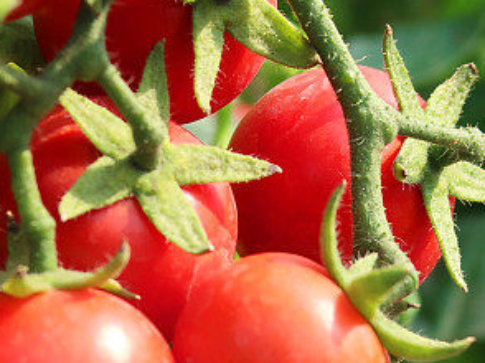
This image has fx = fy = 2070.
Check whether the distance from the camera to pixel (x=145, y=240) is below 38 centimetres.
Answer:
Yes
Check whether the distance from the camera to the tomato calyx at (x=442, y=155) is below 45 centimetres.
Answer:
Yes
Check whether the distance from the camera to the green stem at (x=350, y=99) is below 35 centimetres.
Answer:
Yes
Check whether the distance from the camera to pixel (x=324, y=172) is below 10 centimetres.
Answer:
No
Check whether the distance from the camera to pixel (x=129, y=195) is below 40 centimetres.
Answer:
Yes
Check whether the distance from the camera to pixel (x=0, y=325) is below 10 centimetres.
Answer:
No
